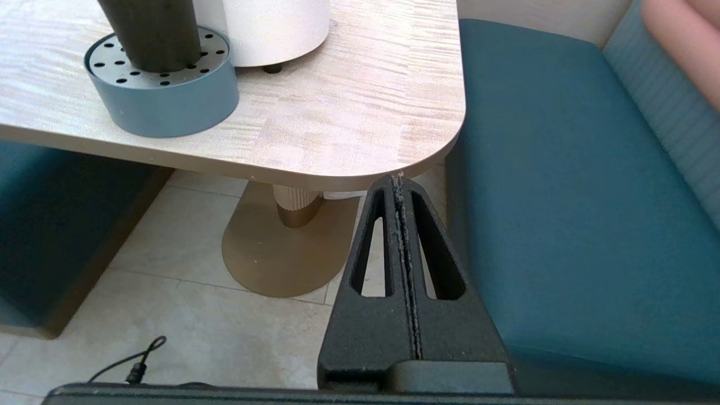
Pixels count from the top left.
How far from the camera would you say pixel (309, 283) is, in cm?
102.8 cm
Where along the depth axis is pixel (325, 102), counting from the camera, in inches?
14.7 in
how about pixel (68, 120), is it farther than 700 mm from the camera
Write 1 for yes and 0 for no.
0
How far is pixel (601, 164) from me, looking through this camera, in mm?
782 mm
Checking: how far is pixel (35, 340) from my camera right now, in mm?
876 mm
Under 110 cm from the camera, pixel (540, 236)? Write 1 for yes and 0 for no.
1
